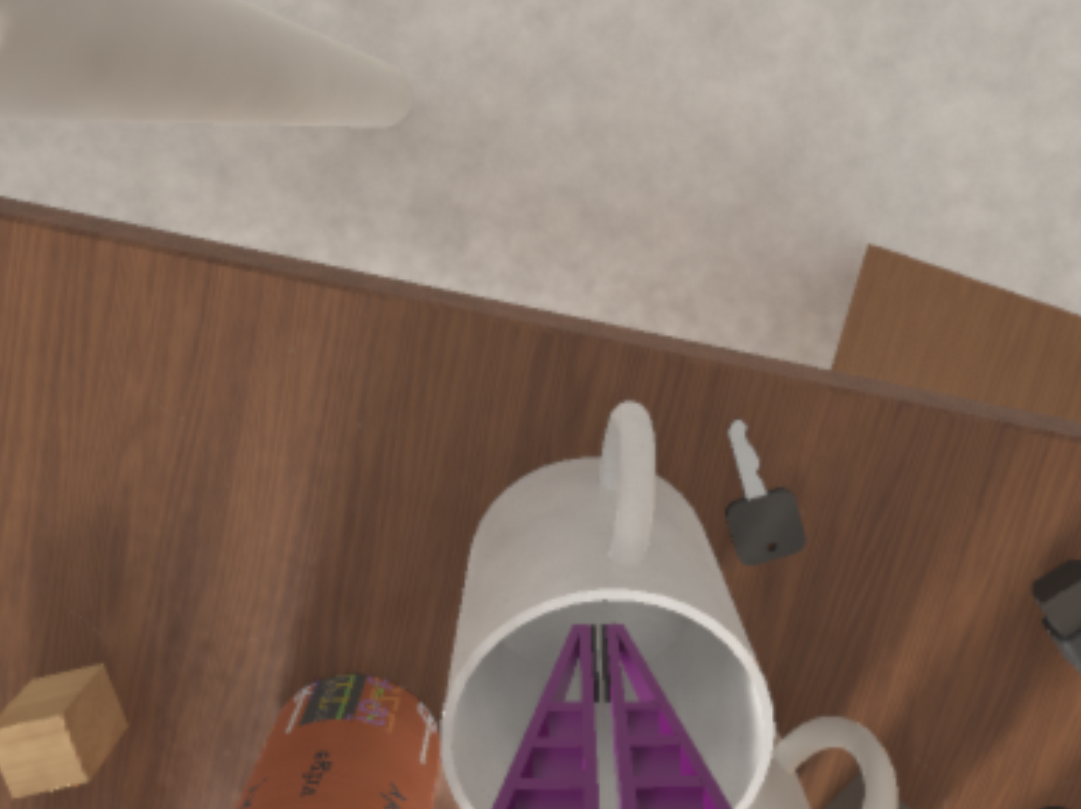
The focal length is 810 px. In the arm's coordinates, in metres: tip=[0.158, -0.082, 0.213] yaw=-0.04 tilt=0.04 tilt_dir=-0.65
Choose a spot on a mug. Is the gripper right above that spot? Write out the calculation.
Mug: pixel (572, 561)
Spot straight below the gripper: (573, 413)
Offset right in the picture ≈ -0.003 m
Offset up in the picture ≈ -0.018 m
Picture right, in the arm's axes = (cos(yaw), sin(yaw)) = (cos(-0.04), sin(-0.04)) = (0.999, -0.040)
Picture up, in the arm's axes = (-sin(yaw), cos(yaw)) = (0.040, 0.999)
Move = offset right × picture right + offset up × picture up = -0.003 × (0.999, -0.040) + (-0.018) × (0.040, 0.999) = (-0.004, -0.018) m
Goal = tip + move = (0.158, -0.082) + (-0.004, -0.018) = (0.154, -0.100) m
Distance to move = √((-0.004)² + (-0.018)²) = 0.018 m
Lined up (within 0.02 m)? 0.018 < 0.02, so yes
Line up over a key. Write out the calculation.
Key: pixel (760, 510)
Spot straight below the gripper: (573, 413)
Offset right in the picture ≈ 0.069 m
Offset up in the picture ≈ -0.039 m
Picture right, in the arm's axes = (cos(yaw), sin(yaw)) = (cos(-0.04), sin(-0.04)) = (0.999, -0.040)
Picture up, in the arm's axes = (-sin(yaw), cos(yaw)) = (0.040, 0.999)
Move = offset right × picture right + offset up × picture up = 0.069 × (0.999, -0.040) + (-0.039) × (0.040, 0.999) = (0.067, -0.042) m
Goal = tip + move = (0.158, -0.082) + (0.067, -0.042) = (0.225, -0.124) m
Distance to move = √(0.067² + (-0.042)²) = 0.079 m
Lined up before moving (within 0.02 m)? 0.079 ≥ 0.02, so no
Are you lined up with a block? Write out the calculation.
Block: pixel (57, 732)
Spot straight below the gripper: (573, 413)
Offset right in the picture ≈ -0.183 m
Offset up in the picture ≈ -0.101 m
Picture right, in the arm's axes = (cos(yaw), sin(yaw)) = (cos(-0.04), sin(-0.04)) = (0.999, -0.040)
Picture up, in the arm's axes = (-sin(yaw), cos(yaw)) = (0.040, 0.999)
Move = offset right × picture right + offset up × picture up = -0.183 × (0.999, -0.040) + (-0.101) × (0.040, 0.999) = (-0.187, -0.094) m
Goal = tip + move = (0.158, -0.082) + (-0.187, -0.094) = (-0.029, -0.176) m
Distance to move = √((-0.187)² + (-0.094)²) = 0.209 m
Lined up (within 0.02 m)? 0.209 ≥ 0.02, so no
